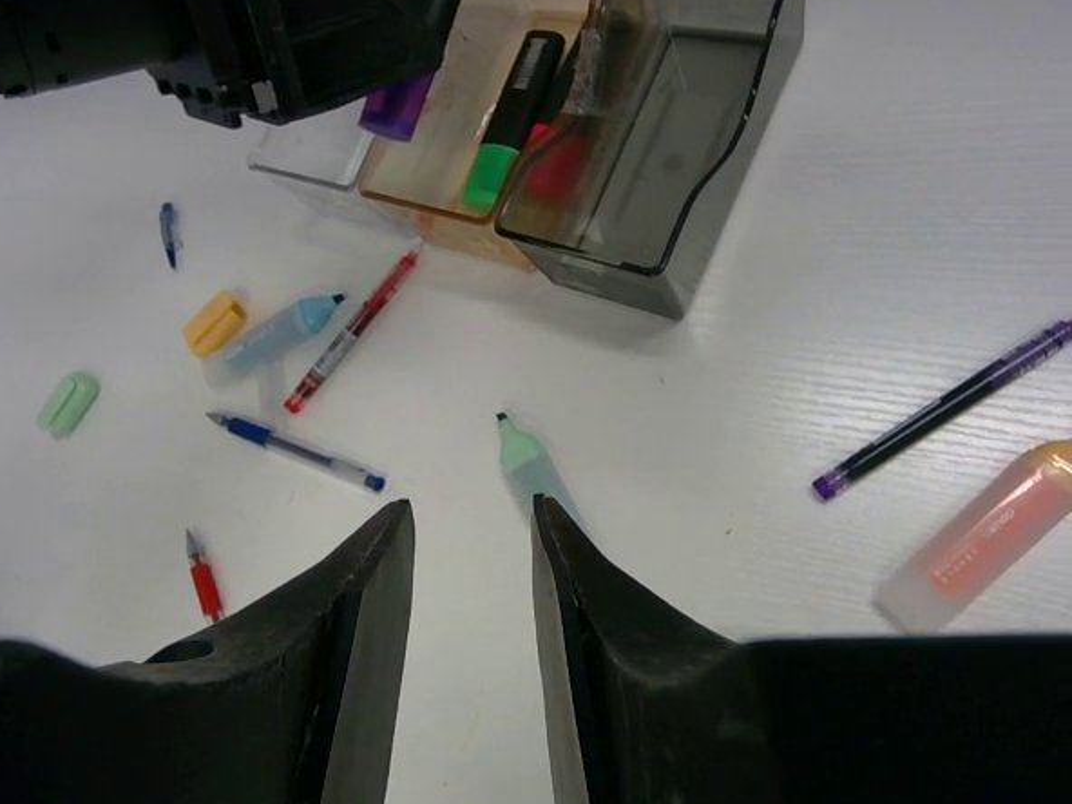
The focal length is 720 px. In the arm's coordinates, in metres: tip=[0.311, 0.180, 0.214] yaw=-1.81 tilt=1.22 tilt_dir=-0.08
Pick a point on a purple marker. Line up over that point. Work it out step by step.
Purple marker: at (1045, 344)
Spot straight below the gripper: (659, 587)
Offset right in the image ≈ 0.155 m
Offset up in the image ≈ 0.081 m
Image right, in the arm's axes = (cos(yaw), sin(yaw)) = (cos(-1.81), sin(-1.81)) = (-0.237, -0.972)
Image up, in the arm's axes = (-sin(yaw), cos(yaw)) = (0.972, -0.237)
Move = offset right × image right + offset up × image up = 0.155 × (-0.237, -0.972) + 0.081 × (0.972, -0.237) = (0.042, -0.170) m
Target = tip + move = (0.311, 0.180) + (0.042, -0.170) = (0.353, 0.010) m
Length of the move = √(0.042² + (-0.170)²) = 0.175 m
Lined up already (within 0.02 m)? 0.175 ≥ 0.02, so no
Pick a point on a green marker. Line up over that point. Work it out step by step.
Green marker: at (531, 471)
Spot straight below the gripper: (659, 587)
Offset right in the image ≈ -0.053 m
Offset up in the image ≈ 0.055 m
Image right, in the arm's axes = (cos(yaw), sin(yaw)) = (cos(-1.81), sin(-1.81)) = (-0.237, -0.972)
Image up, in the arm's axes = (-sin(yaw), cos(yaw)) = (0.972, -0.237)
Move = offset right × image right + offset up × image up = -0.053 × (-0.237, -0.972) + 0.055 × (0.972, -0.237) = (0.066, 0.038) m
Target = tip + move = (0.311, 0.180) + (0.066, 0.038) = (0.377, 0.218) m
Length of the move = √(0.066² + 0.038²) = 0.076 m
Lined up already (within 0.02 m)? 0.076 ≥ 0.02, so no
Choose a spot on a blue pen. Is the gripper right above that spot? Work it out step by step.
Blue pen: at (341, 468)
Spot straight below the gripper: (659, 587)
Offset right in the image ≈ -0.167 m
Offset up in the image ≈ 0.072 m
Image right, in the arm's axes = (cos(yaw), sin(yaw)) = (cos(-1.81), sin(-1.81)) = (-0.237, -0.972)
Image up, in the arm's axes = (-sin(yaw), cos(yaw)) = (0.972, -0.237)
Move = offset right × image right + offset up × image up = -0.167 × (-0.237, -0.972) + 0.072 × (0.972, -0.237) = (0.110, 0.145) m
Target = tip + move = (0.311, 0.180) + (0.110, 0.145) = (0.421, 0.325) m
Length of the move = √(0.110² + 0.145²) = 0.182 m
Lined up (within 0.02 m)? 0.182 ≥ 0.02, so no
